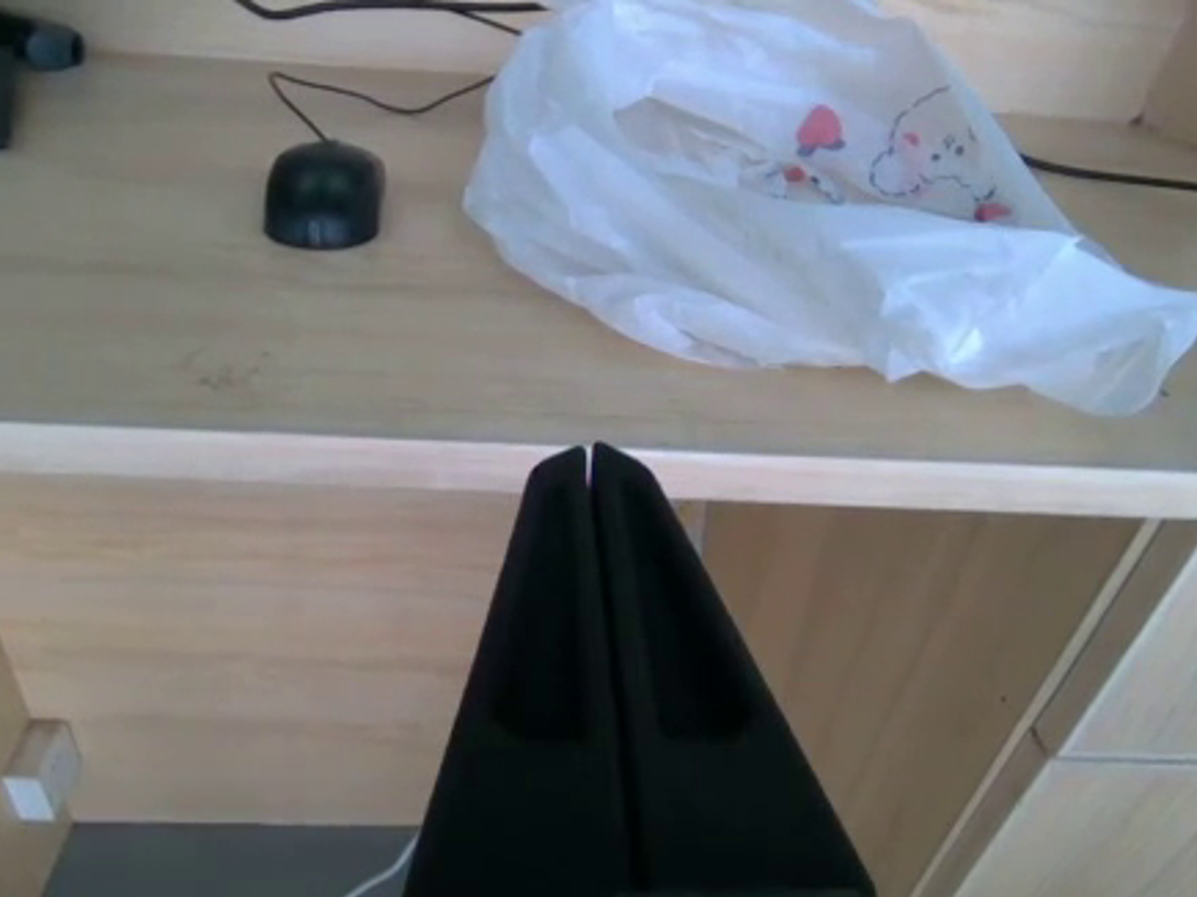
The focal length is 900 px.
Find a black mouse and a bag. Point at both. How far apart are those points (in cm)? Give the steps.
Black mouse: at (326, 177), depth: about 38.7 cm
Bag: at (851, 249), depth: about 24.4 cm
Difference across the image: about 18.8 cm
Depth difference = 38.7 - 24.4 = 14.3 cm
Straight-line distance = sqrt(difference across the image^2 + depth difference^2) = sqrt(18.8^2 + 14.3^2) = 23.6 cm
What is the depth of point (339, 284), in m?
0.36
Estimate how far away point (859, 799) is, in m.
0.52
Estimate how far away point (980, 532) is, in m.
0.41
